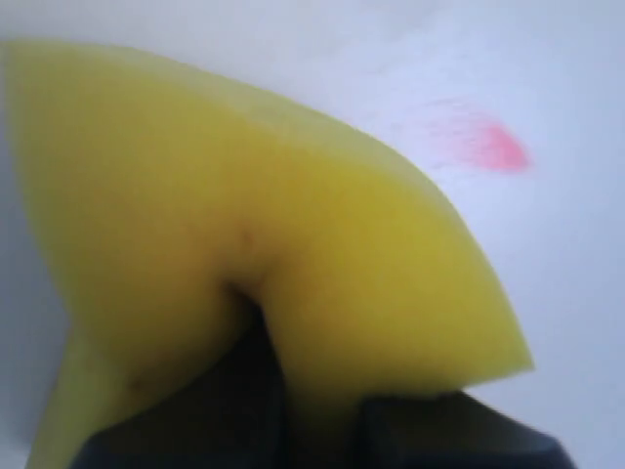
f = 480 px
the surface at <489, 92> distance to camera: 12.2 cm
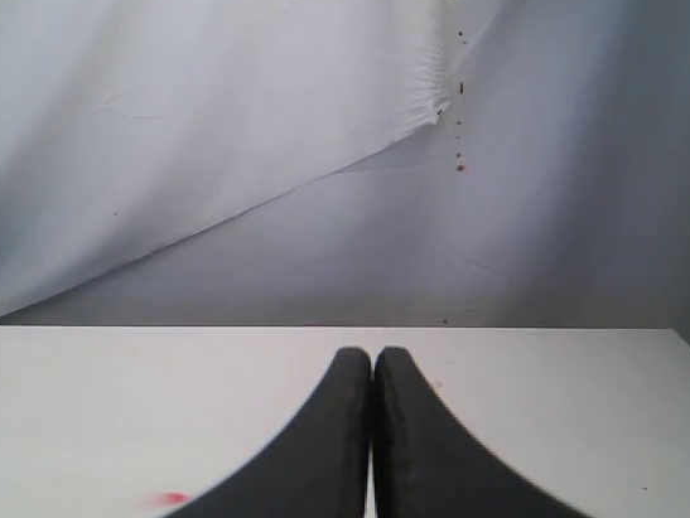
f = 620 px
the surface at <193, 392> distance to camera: 53.9 cm
